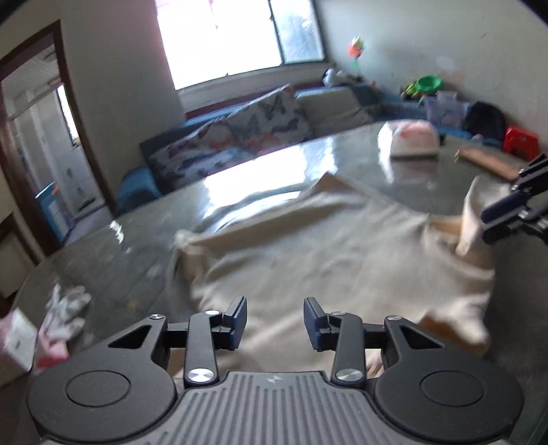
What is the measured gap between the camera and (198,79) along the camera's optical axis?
2245mm

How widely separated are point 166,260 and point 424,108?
2398mm

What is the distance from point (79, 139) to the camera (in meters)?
1.380

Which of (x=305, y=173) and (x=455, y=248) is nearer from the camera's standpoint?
(x=455, y=248)

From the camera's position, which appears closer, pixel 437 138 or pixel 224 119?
pixel 437 138

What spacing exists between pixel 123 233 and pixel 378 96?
278.2cm

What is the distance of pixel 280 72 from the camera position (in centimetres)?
246.8

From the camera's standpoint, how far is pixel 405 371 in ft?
0.183

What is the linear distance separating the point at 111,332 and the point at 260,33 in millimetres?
3234

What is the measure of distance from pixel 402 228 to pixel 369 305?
0.396 feet

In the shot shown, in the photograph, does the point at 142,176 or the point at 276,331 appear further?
the point at 142,176

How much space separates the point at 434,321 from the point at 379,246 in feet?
0.383

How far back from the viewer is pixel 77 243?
18.06 inches

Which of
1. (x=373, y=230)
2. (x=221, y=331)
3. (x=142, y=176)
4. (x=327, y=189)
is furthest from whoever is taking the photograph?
(x=142, y=176)

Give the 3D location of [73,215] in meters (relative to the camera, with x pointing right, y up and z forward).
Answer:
(-3.077, 0.374, 2.967)

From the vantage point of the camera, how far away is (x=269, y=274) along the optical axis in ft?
0.870

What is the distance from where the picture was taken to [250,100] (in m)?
2.159

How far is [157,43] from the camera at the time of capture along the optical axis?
4.398ft

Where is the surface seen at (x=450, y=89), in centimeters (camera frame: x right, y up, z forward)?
(159.8, 136.4, 157.6)

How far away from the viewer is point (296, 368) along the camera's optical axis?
0.551 feet

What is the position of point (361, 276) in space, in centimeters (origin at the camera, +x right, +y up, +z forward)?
(8.3, -3.5, 23.3)

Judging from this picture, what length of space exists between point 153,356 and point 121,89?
2.064 metres

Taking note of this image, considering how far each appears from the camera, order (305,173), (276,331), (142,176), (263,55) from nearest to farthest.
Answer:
(276,331), (305,173), (142,176), (263,55)
